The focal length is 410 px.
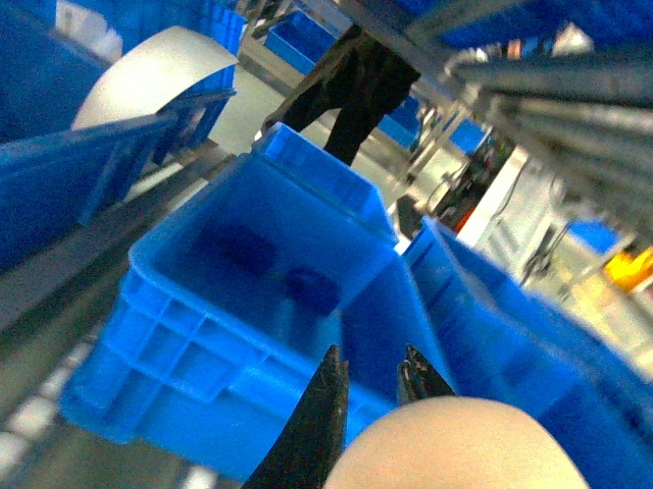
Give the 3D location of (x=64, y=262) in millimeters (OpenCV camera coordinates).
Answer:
(-300, 10, 452)

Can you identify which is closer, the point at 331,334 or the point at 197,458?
the point at 197,458

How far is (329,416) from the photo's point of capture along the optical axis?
0.072 meters

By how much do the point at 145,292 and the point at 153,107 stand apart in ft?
1.244

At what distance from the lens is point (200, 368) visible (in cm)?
31.0

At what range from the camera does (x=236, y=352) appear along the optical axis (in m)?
0.302

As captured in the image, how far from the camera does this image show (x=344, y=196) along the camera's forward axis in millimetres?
1079

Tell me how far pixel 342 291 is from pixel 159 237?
0.468 meters

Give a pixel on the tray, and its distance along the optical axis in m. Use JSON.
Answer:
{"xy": [265, 290], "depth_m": 0.700}

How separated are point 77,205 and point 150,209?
13.9cm

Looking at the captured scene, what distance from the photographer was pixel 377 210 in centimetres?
97.2

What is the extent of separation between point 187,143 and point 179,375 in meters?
0.657

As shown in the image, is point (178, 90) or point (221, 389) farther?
point (178, 90)

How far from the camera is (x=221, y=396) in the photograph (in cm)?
32.6

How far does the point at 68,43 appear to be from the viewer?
58.2 cm

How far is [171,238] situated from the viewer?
0.342 metres

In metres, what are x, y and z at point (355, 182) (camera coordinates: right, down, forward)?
(0.051, -0.192, 1.114)

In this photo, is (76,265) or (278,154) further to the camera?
(278,154)
